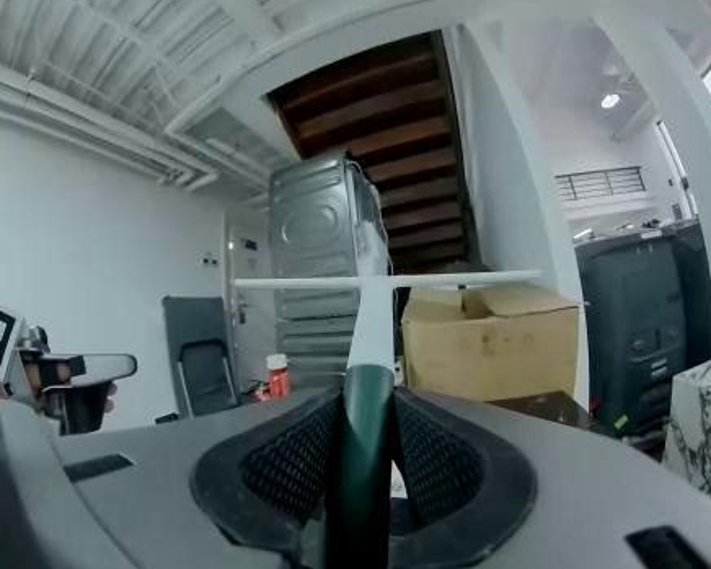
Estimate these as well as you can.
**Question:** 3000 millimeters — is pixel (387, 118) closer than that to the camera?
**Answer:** Yes

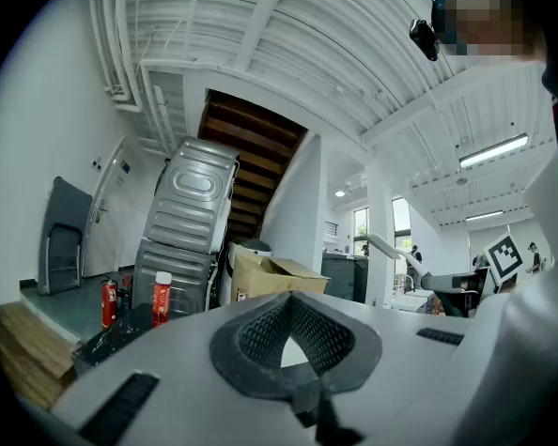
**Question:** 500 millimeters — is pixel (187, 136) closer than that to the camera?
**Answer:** No

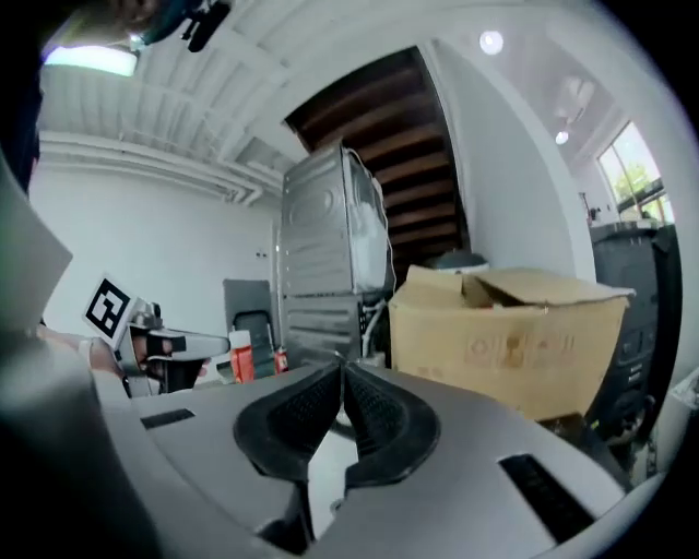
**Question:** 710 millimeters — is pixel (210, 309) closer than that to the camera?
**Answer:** No

